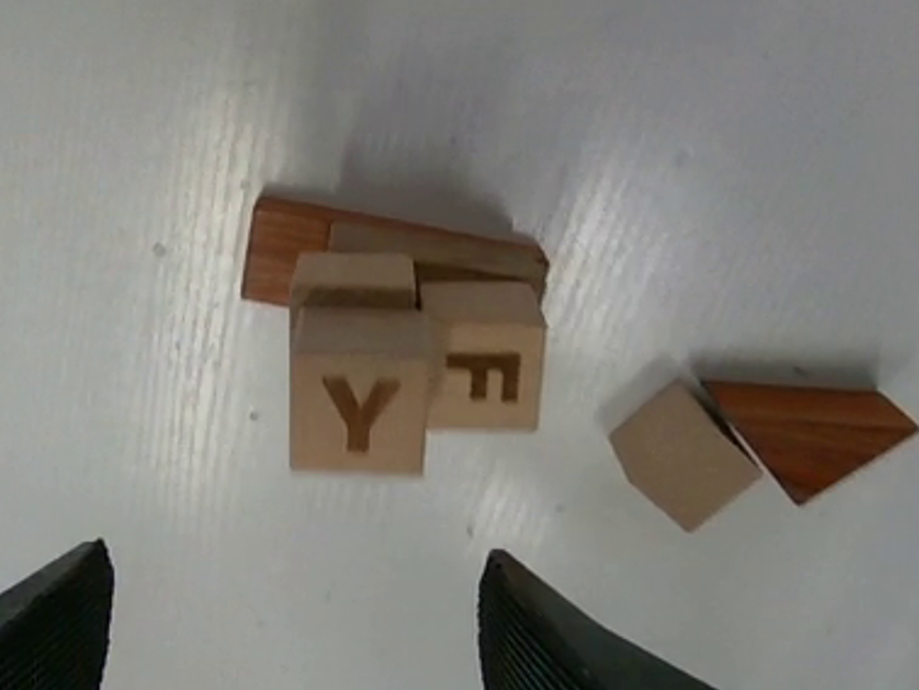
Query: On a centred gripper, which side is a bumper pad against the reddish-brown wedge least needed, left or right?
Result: left
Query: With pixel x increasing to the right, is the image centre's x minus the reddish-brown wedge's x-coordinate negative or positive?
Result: negative
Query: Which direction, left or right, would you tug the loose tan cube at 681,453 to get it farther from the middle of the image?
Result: right
